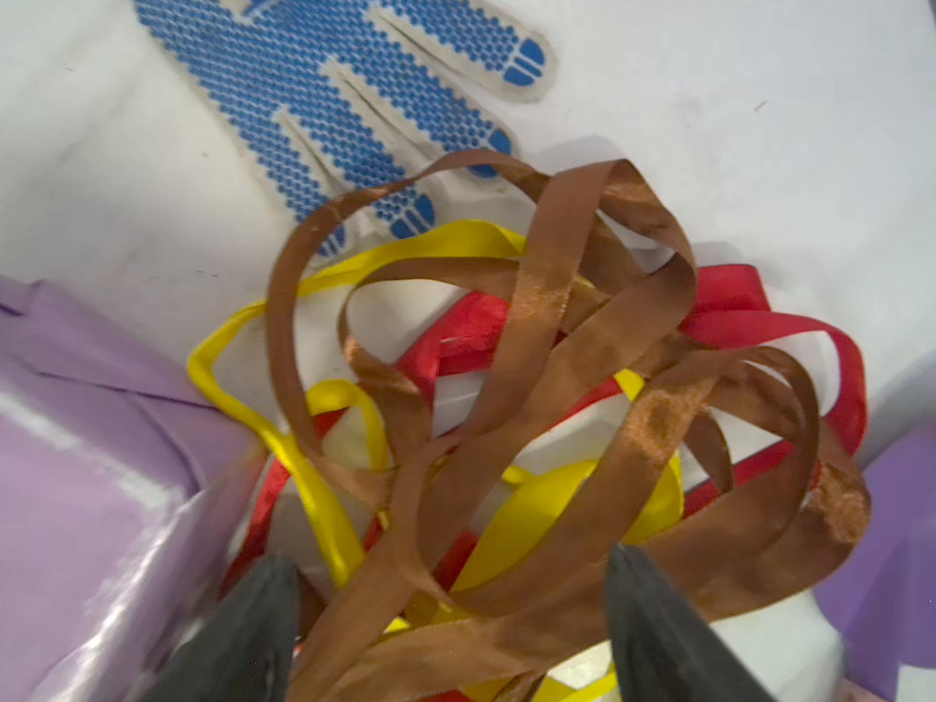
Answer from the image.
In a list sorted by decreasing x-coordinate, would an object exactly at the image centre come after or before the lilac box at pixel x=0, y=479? Before.
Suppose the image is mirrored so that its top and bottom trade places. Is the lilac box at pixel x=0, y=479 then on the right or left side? Left.
